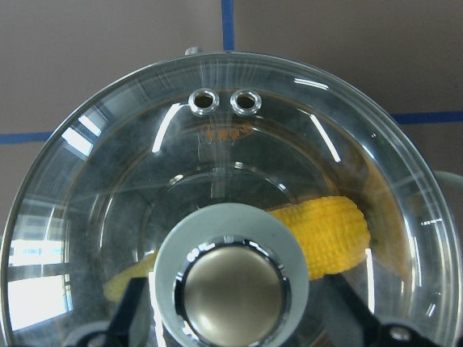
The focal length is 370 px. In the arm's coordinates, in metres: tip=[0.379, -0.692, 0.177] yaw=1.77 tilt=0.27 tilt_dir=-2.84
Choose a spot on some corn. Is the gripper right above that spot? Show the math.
Corn: at (329, 227)
Going straight down, the gripper lands at: (234, 291)
Offset right in the picture ≈ 0.064 m
Offset up in the picture ≈ 0.024 m
Picture right, in the arm's axes = (cos(yaw), sin(yaw)) = (cos(1.77), sin(1.77)) = (-0.198, 0.980)
Picture up, in the arm's axes = (-sin(yaw), cos(yaw)) = (-0.980, -0.198)
Move = offset right · picture right + offset up · picture up = 0.064 · (-0.198, 0.980) + 0.024 · (-0.980, -0.198) = (-0.036, 0.058) m
Goal = tip + move = (0.379, -0.692) + (-0.036, 0.058) = (0.343, -0.634) m
Length of the move = √((-0.036)² + 0.058²) = 0.068 m
Lined up (within 0.02 m)? 0.068 ≥ 0.02, so no
